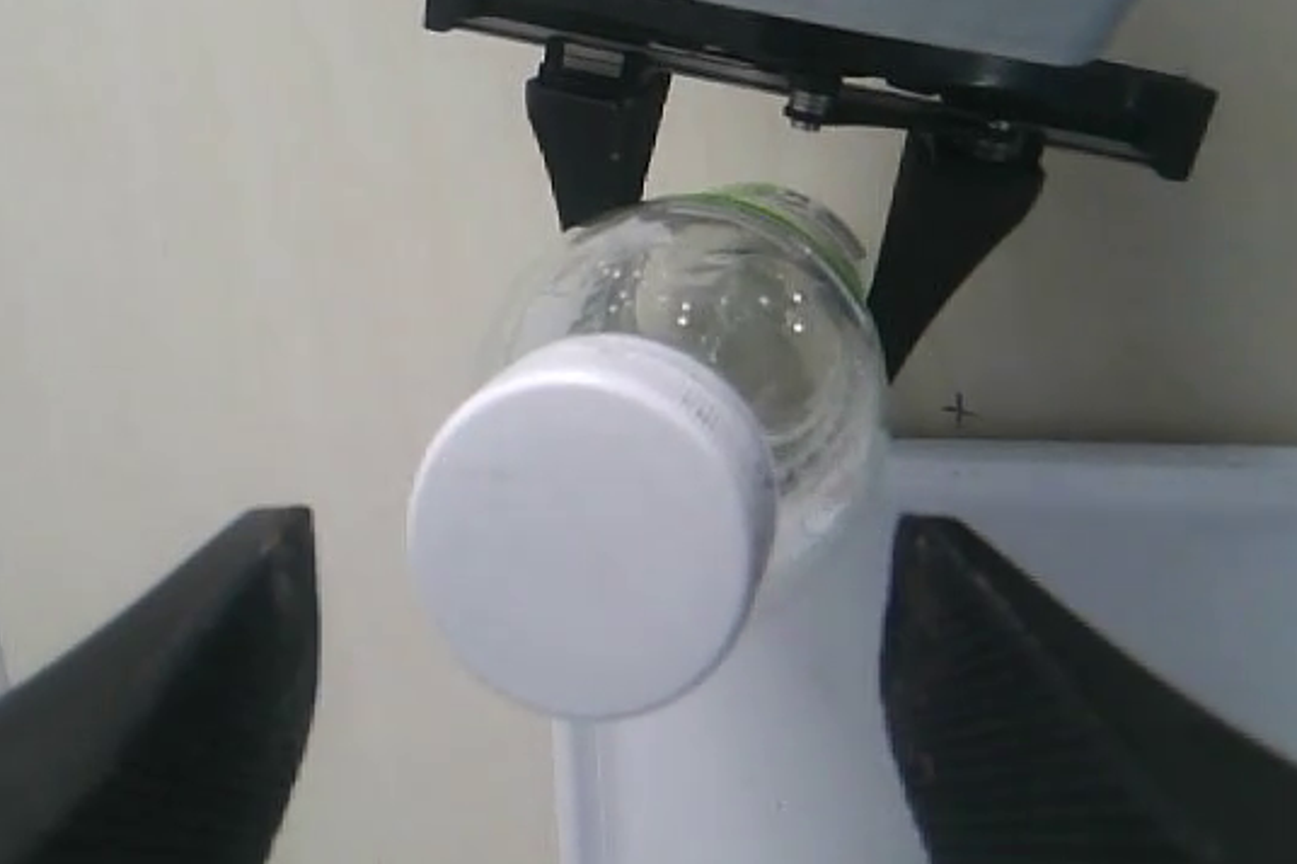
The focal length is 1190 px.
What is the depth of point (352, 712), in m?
0.408
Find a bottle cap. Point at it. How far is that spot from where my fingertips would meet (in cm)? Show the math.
Where the fingertips would meet: at (616, 600), depth ≈ 12.0 cm
Bottle cap: at (591, 523), depth ≈ 12.3 cm
Ahead = object depth - fingertip depth = 12.3 - 12.0 = 0.3 cm
Right of the fingertips ≈ -0.3 cm
Down from the fingertips ≈ -0.7 cm
Total distance = √(ahead² + right² + down²) = √(0.3² + (-0.3)² + (-0.7)²) = 0.8 cm
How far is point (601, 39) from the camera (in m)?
0.250
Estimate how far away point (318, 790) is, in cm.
41.4
